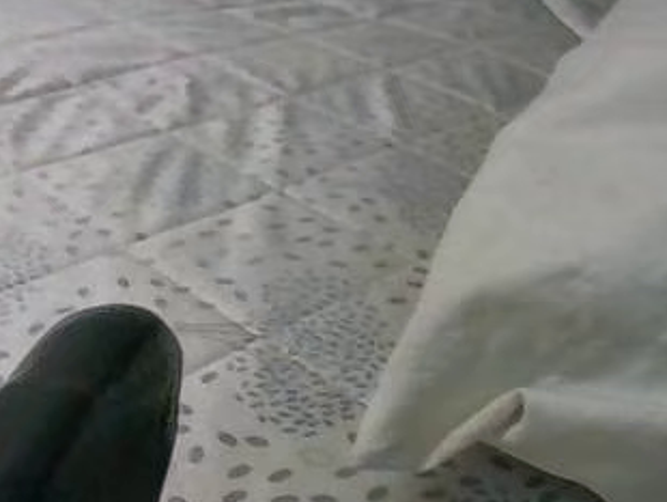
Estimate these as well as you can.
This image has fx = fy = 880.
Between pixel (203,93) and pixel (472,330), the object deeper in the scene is pixel (203,93).
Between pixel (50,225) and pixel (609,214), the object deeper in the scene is pixel (50,225).
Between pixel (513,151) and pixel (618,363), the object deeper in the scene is pixel (513,151).
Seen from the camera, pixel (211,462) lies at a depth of 31 centimeters.
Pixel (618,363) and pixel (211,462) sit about 15 centimeters from each other.
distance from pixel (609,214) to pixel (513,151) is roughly 5 centimeters
